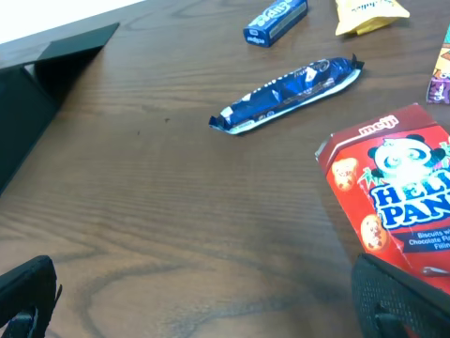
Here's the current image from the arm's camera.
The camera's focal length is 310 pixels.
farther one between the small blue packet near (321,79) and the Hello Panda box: the small blue packet
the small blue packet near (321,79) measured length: 15 centimetres
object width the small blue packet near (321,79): 3 centimetres
